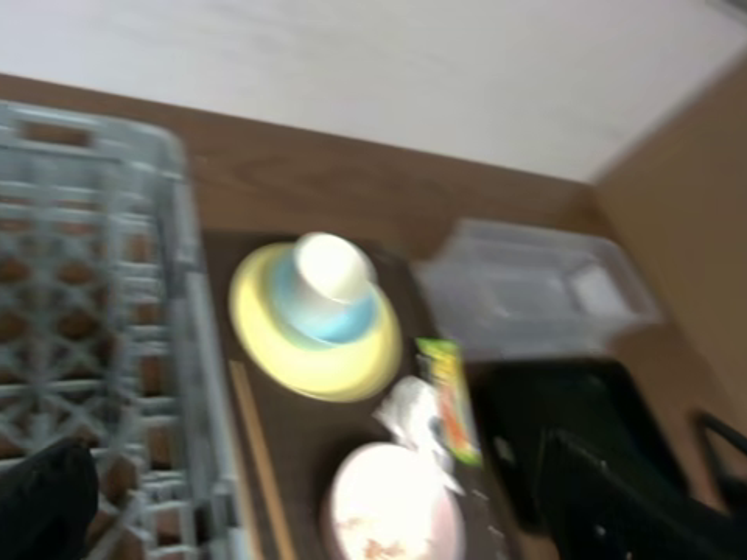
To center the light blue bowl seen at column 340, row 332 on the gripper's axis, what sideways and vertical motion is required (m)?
0.029 metres right, then 0.190 metres down

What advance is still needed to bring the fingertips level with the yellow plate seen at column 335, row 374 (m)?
approx. 0.348 metres

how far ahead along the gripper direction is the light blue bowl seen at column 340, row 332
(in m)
approx. 0.352 metres

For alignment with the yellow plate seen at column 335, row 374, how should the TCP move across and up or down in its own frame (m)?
0.025 metres right, then 0.238 metres down

